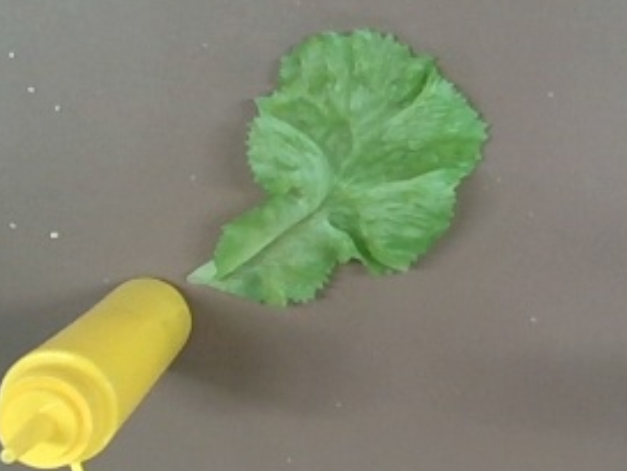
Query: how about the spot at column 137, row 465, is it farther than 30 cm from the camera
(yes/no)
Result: yes
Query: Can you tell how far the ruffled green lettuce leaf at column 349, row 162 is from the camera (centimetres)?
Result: 46.1 cm
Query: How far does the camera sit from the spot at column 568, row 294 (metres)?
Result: 0.469 m
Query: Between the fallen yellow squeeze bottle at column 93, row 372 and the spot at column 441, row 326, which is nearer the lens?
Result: the fallen yellow squeeze bottle at column 93, row 372
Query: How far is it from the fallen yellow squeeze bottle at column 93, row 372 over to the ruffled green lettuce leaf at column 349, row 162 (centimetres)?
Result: 17.2 cm
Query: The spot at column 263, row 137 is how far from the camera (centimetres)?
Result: 44.2 cm
